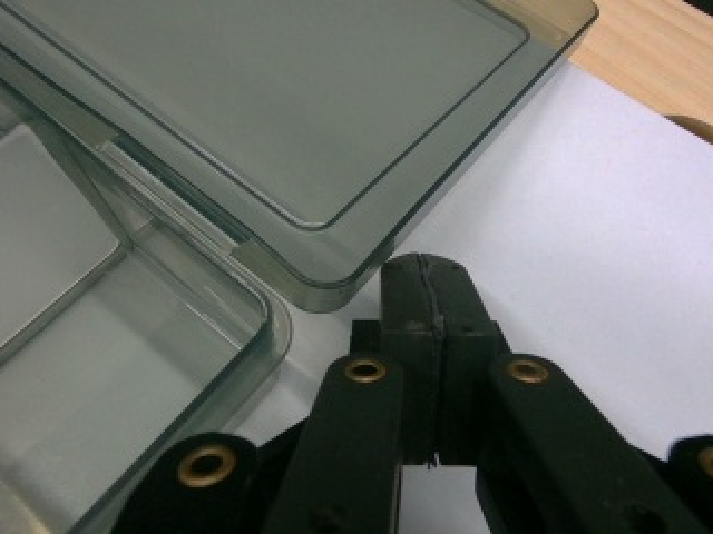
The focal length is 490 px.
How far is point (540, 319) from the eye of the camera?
0.382ft

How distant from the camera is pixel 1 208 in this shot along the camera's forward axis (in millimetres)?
80

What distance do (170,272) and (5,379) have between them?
38mm

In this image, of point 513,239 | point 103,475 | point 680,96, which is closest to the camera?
point 103,475

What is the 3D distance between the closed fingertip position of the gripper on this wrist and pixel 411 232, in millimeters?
17

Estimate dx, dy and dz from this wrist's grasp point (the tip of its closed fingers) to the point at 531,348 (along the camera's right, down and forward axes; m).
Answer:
(0.028, 0.013, 0.001)

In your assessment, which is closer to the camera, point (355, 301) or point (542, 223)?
point (355, 301)

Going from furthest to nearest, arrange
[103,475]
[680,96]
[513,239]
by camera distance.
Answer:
[680,96] > [513,239] > [103,475]

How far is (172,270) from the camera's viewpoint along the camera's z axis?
0.372 feet

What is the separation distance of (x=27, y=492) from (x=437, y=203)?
10.8 cm

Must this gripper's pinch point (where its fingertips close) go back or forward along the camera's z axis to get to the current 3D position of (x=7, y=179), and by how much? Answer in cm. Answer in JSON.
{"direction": "back", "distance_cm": 3.4}

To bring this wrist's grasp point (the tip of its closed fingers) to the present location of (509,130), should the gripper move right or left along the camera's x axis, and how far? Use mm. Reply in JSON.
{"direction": "right", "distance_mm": 31}

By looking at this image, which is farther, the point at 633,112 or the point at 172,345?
the point at 633,112

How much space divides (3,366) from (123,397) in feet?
0.084

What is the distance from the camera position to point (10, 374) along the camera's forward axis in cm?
10.3

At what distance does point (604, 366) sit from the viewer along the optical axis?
11.2 centimetres

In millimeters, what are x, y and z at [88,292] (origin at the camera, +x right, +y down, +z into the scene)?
(-60, 6, 110)

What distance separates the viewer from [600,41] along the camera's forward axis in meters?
0.191

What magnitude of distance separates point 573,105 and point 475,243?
0.194ft

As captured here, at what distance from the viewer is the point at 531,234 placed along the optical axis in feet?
0.412

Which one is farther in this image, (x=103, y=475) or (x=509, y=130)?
(x=509, y=130)

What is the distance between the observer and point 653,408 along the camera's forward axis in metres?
0.109

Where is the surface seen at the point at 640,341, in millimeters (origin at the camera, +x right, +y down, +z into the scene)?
(70, 18, 115)

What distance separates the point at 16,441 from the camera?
0.098 meters

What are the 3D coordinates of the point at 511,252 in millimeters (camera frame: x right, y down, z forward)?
(40, -4, 123)

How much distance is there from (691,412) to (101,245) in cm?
13.9

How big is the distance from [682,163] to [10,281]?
169 mm
